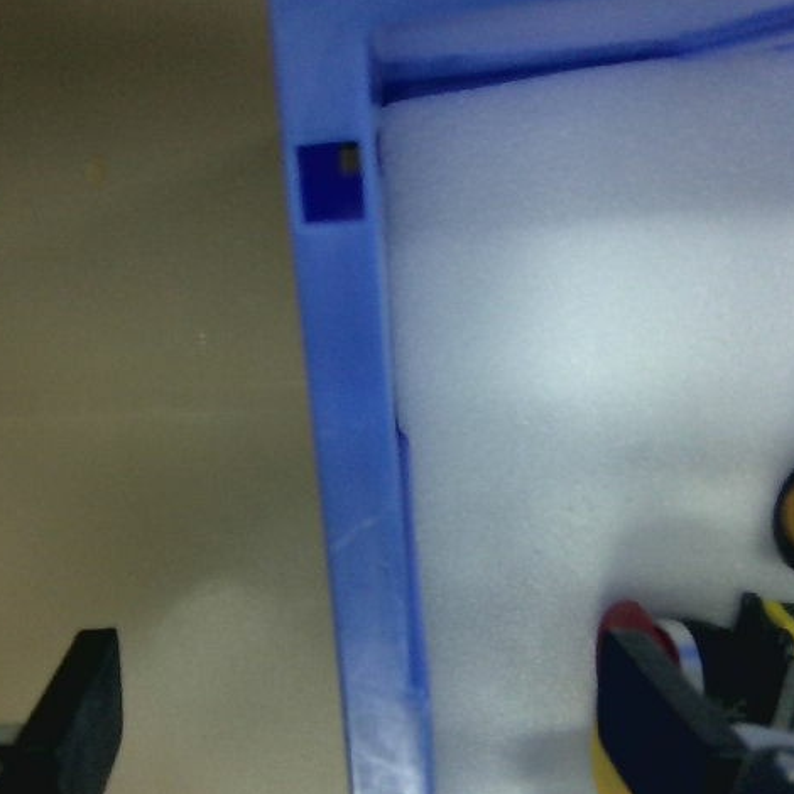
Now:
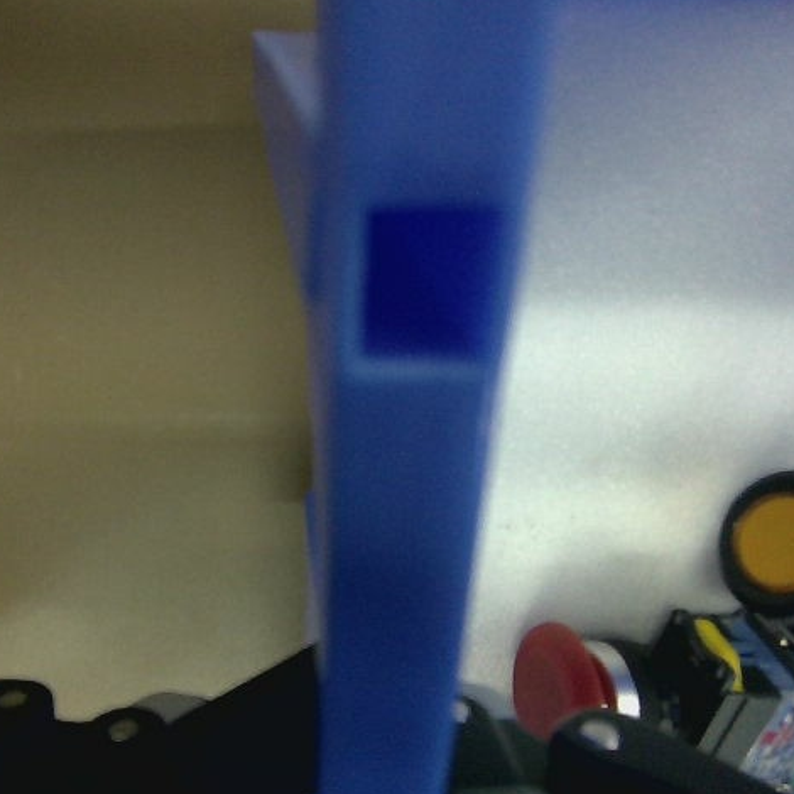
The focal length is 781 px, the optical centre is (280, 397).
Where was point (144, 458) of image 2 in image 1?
hidden
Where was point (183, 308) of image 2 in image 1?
hidden
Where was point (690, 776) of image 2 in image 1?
on the gripper
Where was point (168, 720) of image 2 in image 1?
on the gripper
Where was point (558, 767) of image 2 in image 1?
on the gripper
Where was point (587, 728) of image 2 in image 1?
on the gripper
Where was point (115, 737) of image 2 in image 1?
on the gripper
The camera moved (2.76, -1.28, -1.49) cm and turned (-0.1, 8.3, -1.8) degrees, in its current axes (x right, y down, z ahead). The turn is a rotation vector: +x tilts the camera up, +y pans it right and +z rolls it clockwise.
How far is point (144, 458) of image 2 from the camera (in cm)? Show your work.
In image 1: hidden, so can't triangulate
Depth by eye ≈ 27.1 cm
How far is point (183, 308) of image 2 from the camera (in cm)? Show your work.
In image 1: hidden, so can't triangulate
Depth by eye ≈ 25.4 cm
